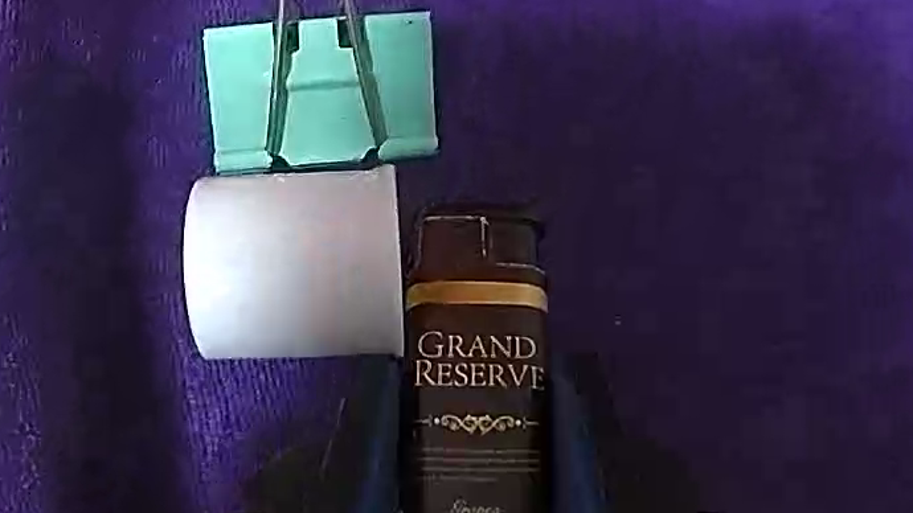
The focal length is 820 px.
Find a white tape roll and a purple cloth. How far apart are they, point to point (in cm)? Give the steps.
White tape roll: pixel (290, 262), depth: about 11.1 cm
Purple cloth: pixel (850, 257), depth: about 15.0 cm
Gap across the image: about 10.1 cm
Depth gap = 15.0 - 11.1 = 3.9 cm
Distance = sqrt(gap across the image^2 + depth gap^2) = sqrt(10.1^2 + 3.9^2) = 10.8 cm
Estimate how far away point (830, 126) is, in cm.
16.6
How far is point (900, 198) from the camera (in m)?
0.158
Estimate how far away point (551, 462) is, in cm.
11.1
